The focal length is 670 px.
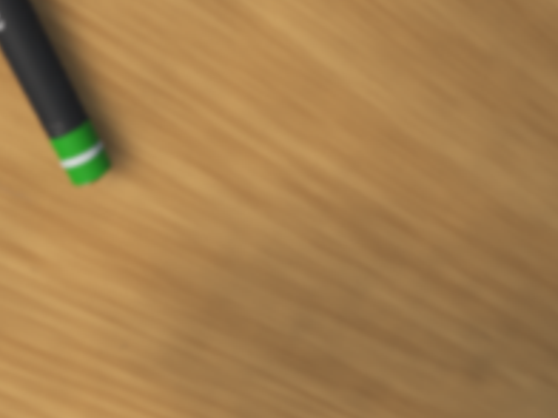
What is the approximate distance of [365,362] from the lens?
208mm

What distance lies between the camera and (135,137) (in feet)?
0.526

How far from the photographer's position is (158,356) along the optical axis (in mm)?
184

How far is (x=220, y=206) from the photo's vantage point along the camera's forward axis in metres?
0.174

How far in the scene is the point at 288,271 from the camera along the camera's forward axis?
188 millimetres

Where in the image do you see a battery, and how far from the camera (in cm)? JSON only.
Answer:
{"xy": [44, 83], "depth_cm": 13.9}
